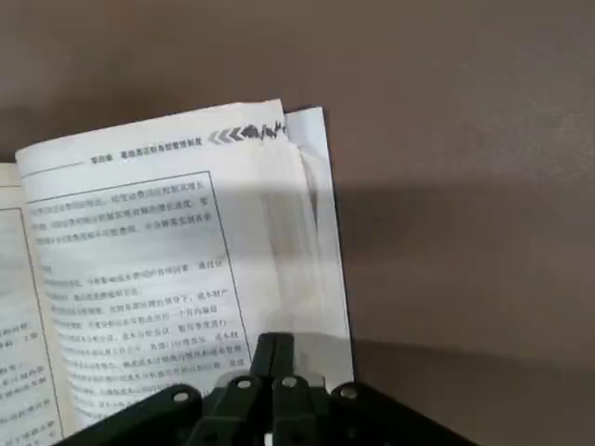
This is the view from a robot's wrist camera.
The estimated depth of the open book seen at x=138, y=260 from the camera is 15.6 centimeters.
